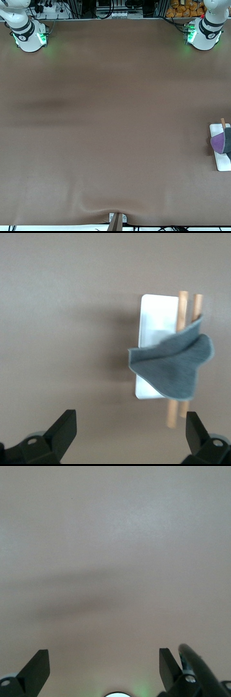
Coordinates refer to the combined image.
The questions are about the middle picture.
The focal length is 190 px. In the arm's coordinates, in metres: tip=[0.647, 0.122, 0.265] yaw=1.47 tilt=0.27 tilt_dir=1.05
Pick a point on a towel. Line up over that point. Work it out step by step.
Towel: pixel (176, 366)
Spot straight below the gripper: (110, 357)
Gap right in the image ≈ 0.101 m
Gap up in the image ≈ 0.006 m, after correcting for the viewing angle (in raw pixels, the point is below the landing spot)
Image right, in the arm's axes = (cos(yaw), sin(yaw)) = (cos(1.47), sin(1.47)) = (0.101, 0.995)
Image up, in the arm's axes = (-sin(yaw), cos(yaw)) = (-0.995, 0.101)
Move = gap right * image right + gap up * image up = 0.101 * (0.101, 0.995) + 0.006 * (-0.995, 0.101) = (0.004, 0.101) m
Goal = tip + move = (0.647, 0.122) + (0.004, 0.101) = (0.651, 0.223) m
Length of the move = sqrt(0.004^2 + 0.101^2) = 0.101 m
Lined up to begin with (within 0.02 m)? 0.101 >= 0.02, so no
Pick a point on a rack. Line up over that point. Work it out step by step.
Rack: pixel (154, 316)
Spot straight below the gripper: (110, 357)
Gap right in the image ≈ 0.101 m
Gap up in the image ≈ 0.086 m
Image right, in the arm's axes = (cos(yaw), sin(yaw)) = (cos(1.47), sin(1.47)) = (0.101, 0.995)
Image up, in the arm's axes = (-sin(yaw), cos(yaw)) = (-0.995, 0.101)
Move = gap right * image right + gap up * image up = 0.101 * (0.101, 0.995) + 0.086 * (-0.995, 0.101) = (-0.075, 0.109) m
Goal = tip + move = (0.647, 0.122) + (-0.075, 0.109) = (0.572, 0.231) m
Length of the move = sqrt((-0.075)^2 + 0.109^2) = 0.132 m
Lined up to begin with (within 0.02 m)? 0.132 >= 0.02, so no
